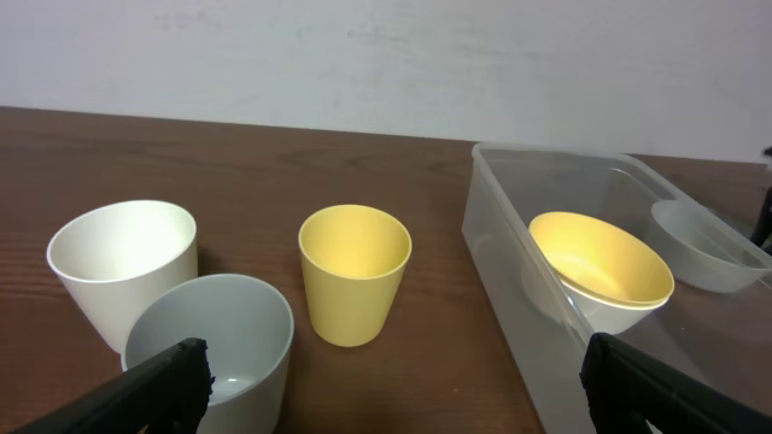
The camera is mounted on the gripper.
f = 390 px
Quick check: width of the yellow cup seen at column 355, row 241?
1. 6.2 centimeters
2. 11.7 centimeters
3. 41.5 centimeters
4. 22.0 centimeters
1
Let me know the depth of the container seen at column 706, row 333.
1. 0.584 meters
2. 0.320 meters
2
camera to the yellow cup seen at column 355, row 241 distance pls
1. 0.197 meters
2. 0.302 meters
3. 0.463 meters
2
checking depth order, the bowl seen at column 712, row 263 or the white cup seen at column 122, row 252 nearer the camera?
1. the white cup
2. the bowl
1
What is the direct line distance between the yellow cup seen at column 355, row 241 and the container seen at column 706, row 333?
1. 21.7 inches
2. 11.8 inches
2
